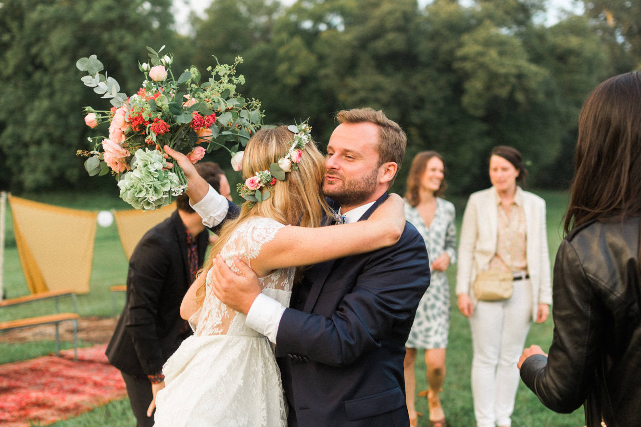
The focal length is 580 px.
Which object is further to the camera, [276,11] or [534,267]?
[276,11]

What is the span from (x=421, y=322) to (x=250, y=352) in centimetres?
344

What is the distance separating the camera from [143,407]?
12.2 ft

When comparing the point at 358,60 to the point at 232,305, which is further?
the point at 358,60

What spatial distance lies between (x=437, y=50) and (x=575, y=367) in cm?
2748

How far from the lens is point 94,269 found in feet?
55.2

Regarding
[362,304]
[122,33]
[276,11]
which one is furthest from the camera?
[276,11]

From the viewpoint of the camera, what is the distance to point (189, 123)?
2.76 metres

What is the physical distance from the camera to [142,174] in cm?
252

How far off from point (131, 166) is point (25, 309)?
33.9 ft

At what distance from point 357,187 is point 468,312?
3.16 m

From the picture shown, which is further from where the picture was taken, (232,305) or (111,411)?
(111,411)

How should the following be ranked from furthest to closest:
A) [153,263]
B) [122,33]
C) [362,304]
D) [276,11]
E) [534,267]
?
1. [276,11]
2. [122,33]
3. [534,267]
4. [153,263]
5. [362,304]

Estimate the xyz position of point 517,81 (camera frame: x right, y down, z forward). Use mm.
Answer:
(8959, -6003, 26126)

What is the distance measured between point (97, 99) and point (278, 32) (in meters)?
10.3

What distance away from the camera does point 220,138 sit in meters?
3.08

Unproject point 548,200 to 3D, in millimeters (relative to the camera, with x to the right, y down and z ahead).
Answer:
(14972, -886, 37714)

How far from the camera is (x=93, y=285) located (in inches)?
557

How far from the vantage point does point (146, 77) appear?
2.78 m

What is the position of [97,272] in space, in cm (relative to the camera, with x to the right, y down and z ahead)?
(-625, 166, 1624)

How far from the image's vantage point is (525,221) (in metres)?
5.37

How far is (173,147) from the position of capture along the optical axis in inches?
112

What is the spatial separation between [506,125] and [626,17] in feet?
44.6
